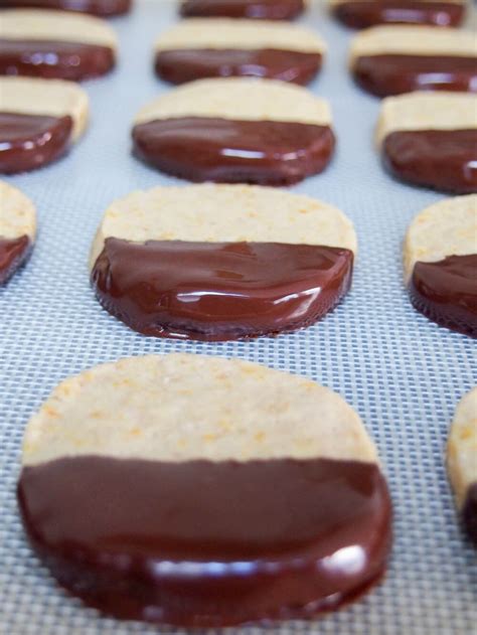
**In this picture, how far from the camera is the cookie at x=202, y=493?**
16.4cm

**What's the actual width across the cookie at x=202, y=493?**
5.0cm

